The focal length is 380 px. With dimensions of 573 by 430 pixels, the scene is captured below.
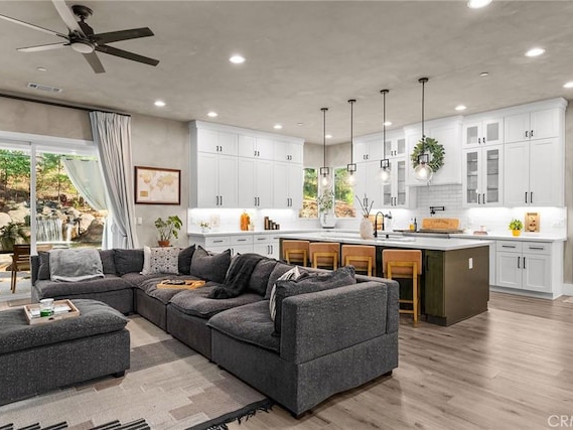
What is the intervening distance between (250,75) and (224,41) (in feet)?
3.23

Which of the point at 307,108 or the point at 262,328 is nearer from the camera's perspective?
the point at 262,328

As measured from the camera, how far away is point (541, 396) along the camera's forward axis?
2.74 metres

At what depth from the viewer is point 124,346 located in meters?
3.06

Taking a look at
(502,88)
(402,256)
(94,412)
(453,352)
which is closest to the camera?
(94,412)

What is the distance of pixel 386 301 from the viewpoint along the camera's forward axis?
3.08 metres

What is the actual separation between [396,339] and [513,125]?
16.5ft

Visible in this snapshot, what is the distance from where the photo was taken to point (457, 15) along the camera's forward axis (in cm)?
335

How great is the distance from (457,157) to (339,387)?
222 inches

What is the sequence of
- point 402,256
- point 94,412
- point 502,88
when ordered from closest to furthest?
point 94,412
point 402,256
point 502,88

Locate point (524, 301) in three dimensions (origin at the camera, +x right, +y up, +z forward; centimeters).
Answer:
(348, -127, 565)

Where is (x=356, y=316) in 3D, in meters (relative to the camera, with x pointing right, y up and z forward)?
(0.51, -0.74, 2.80)

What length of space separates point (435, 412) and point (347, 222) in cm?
720

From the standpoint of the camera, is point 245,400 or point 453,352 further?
point 453,352

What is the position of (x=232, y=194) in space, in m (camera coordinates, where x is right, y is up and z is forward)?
(-1.10, 0.41, 7.75)

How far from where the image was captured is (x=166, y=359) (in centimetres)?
341

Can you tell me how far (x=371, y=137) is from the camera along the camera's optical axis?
859cm

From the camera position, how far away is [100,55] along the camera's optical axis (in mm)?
4214

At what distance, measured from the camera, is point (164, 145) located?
711 cm

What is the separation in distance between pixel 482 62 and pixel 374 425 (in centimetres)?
406

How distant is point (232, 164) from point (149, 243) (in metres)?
2.21

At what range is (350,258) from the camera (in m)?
5.00

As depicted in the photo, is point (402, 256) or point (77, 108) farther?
point (77, 108)
